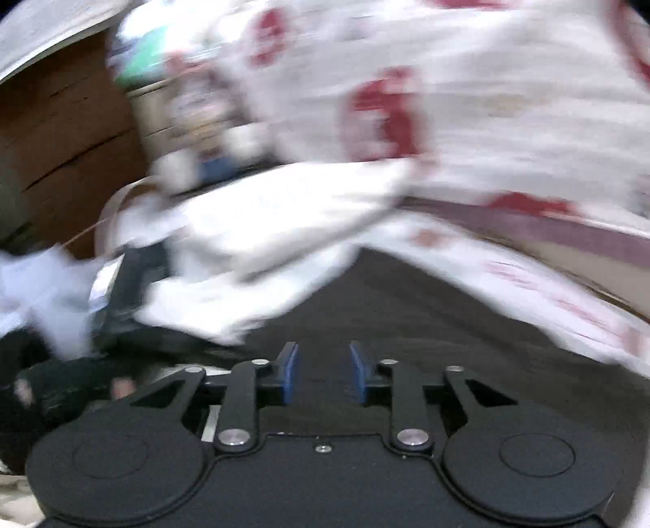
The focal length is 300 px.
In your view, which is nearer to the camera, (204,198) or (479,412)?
(479,412)

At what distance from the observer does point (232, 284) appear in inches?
18.76

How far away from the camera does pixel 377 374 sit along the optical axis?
0.095 metres

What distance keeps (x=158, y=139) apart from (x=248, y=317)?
810mm

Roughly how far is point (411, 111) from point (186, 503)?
2.081ft

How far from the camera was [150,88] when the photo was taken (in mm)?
719

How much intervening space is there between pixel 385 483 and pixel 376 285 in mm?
393

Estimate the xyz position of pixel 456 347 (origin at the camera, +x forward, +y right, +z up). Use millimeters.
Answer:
(340, 162, -78)

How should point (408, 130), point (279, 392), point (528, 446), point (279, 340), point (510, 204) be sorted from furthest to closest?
point (408, 130), point (510, 204), point (279, 340), point (279, 392), point (528, 446)

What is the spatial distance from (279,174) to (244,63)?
1.784 feet

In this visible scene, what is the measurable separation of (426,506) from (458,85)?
573 mm

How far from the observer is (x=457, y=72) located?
39.2 centimetres

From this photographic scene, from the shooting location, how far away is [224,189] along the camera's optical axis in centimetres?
58.6

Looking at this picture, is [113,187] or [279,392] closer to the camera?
[279,392]

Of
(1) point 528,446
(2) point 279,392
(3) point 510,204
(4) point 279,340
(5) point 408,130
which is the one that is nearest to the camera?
(1) point 528,446

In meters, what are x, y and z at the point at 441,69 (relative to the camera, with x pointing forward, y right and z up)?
(0.411, 0.209, 0.380)

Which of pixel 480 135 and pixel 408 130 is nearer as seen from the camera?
pixel 480 135

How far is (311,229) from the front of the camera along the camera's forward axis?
499mm

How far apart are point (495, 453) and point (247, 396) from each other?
61 millimetres

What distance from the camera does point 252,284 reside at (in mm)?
475

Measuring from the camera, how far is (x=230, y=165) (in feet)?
2.750

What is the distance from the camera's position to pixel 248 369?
0.292ft

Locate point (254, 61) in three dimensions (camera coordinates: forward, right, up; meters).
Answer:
(0.761, -0.220, 0.706)
